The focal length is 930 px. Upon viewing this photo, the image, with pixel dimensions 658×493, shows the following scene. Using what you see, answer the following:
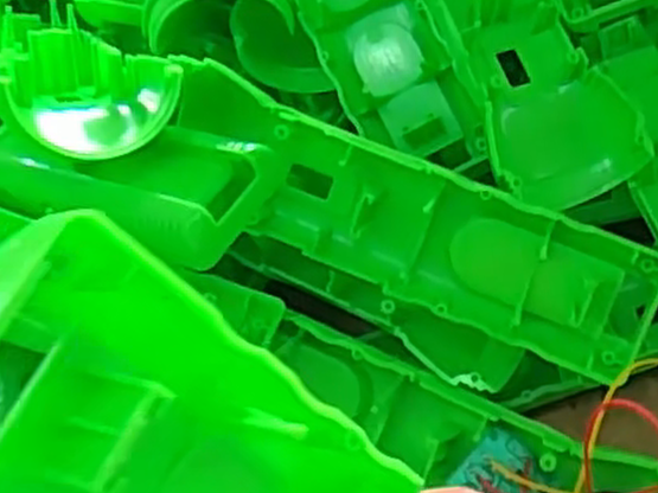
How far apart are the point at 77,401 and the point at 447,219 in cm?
18.0

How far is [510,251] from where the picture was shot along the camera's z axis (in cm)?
28.5

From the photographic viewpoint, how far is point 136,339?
0.422ft

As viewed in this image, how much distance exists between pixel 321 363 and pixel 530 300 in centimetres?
6.9

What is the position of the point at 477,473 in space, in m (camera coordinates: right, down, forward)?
(0.044, 0.067, 0.279)

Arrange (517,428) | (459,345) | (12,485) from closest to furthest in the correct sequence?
(12,485)
(517,428)
(459,345)

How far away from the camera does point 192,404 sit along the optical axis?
13.8 cm

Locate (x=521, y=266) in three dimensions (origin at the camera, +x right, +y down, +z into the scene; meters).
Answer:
(0.059, 0.006, 0.284)

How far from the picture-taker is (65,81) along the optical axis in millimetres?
328

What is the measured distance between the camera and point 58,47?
12.92 inches

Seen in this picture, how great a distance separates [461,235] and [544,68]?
71mm

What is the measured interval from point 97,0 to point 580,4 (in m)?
0.179

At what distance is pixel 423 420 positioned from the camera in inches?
11.52

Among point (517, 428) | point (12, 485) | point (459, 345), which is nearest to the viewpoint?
point (12, 485)

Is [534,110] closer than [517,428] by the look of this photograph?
No

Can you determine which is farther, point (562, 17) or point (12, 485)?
point (562, 17)

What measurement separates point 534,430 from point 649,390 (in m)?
0.063

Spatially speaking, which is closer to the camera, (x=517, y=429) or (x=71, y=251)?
(x=71, y=251)

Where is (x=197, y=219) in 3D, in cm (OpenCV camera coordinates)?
(-3.6, -0.8, 26.2)

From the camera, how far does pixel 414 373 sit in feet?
0.928

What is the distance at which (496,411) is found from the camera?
27.8cm

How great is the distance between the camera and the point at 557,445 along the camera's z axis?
27.1 cm
